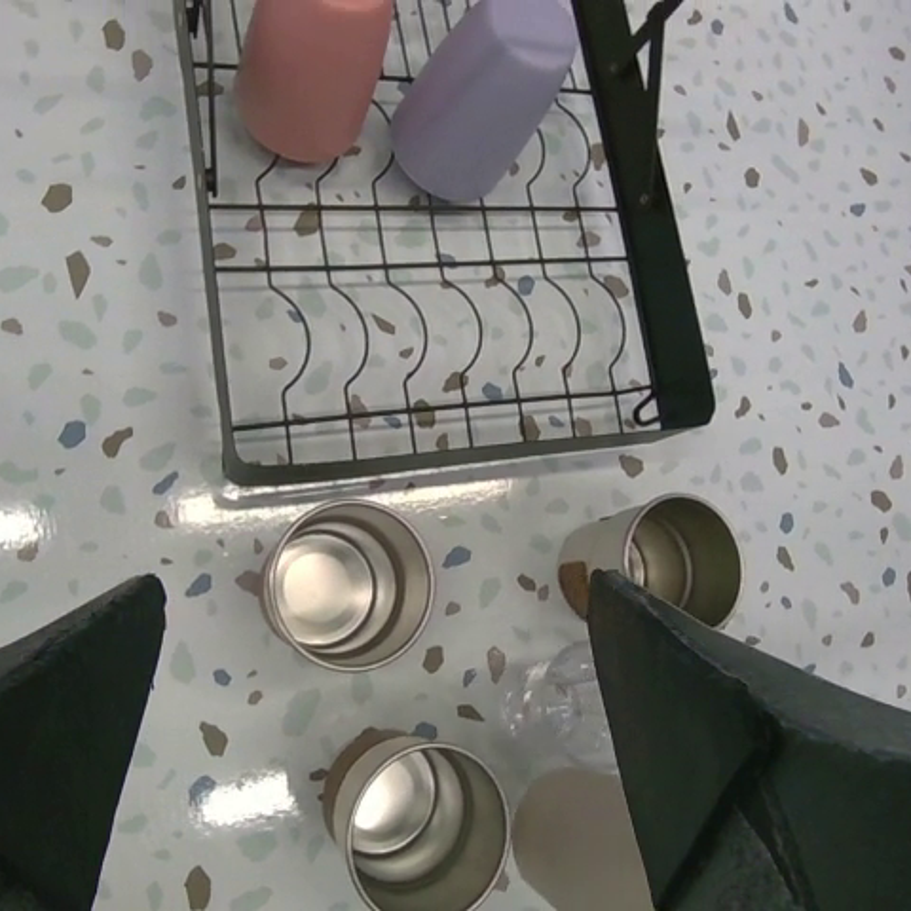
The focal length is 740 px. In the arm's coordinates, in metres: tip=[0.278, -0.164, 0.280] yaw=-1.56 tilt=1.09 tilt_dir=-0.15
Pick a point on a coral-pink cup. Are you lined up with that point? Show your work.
Coral-pink cup: at (316, 52)
Going straight down, the gripper lands at: (260, 607)
Gap right in the image ~ 0.009 m
Gap up in the image ~ 0.263 m
Image right, in the arm's axes = (cos(yaw), sin(yaw)) = (cos(-1.56), sin(-1.56)) = (0.011, -1.000)
Image up, in the arm's axes = (-sin(yaw), cos(yaw)) = (1.000, 0.011)
Move = gap right * image right + gap up * image up = 0.009 * (0.011, -1.000) + 0.263 * (1.000, 0.011) = (0.263, -0.006) m
Target = tip + move = (0.278, -0.164) + (0.263, -0.006) = (0.541, -0.170) m
Length of the move = sqrt(0.263**2 + (-0.006)**2) = 0.263 m
Lined up (within 0.02 m)? 0.263 >= 0.02, so no
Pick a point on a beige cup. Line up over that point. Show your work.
Beige cup: at (674, 545)
Going straight down, the gripper lands at: (260, 607)
Gap right in the image ~ 0.252 m
Gap up in the image ~ 0.040 m
Image right, in the arm's axes = (cos(yaw), sin(yaw)) = (cos(-1.56), sin(-1.56)) = (0.011, -1.000)
Image up, in the arm's axes = (-sin(yaw), cos(yaw)) = (1.000, 0.011)
Move = gap right * image right + gap up * image up = 0.252 * (0.011, -1.000) + 0.040 * (1.000, 0.011) = (0.043, -0.252) m
Target = tip + move = (0.278, -0.164) + (0.043, -0.252) = (0.321, -0.416) m
Length of the move = sqrt(0.043**2 + (-0.252)**2) = 0.256 m
Already lined up (within 0.02 m)? 0.256 >= 0.02, so no
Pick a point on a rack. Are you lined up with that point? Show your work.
Rack: at (399, 331)
Going straight down, the gripper lands at: (260, 607)
Gap right in the image ~ 0.084 m
Gap up in the image ~ 0.170 m
Image right, in the arm's axes = (cos(yaw), sin(yaw)) = (cos(-1.56), sin(-1.56)) = (0.011, -1.000)
Image up, in the arm's axes = (-sin(yaw), cos(yaw)) = (1.000, 0.011)
Move = gap right * image right + gap up * image up = 0.084 * (0.011, -1.000) + 0.170 * (1.000, 0.011) = (0.171, -0.082) m
Target = tip + move = (0.278, -0.164) + (0.171, -0.082) = (0.449, -0.246) m
Length of the move = sqrt(0.171**2 + (-0.082)**2) = 0.190 m
Lined up (within 0.02 m)? 0.190 >= 0.02, so no
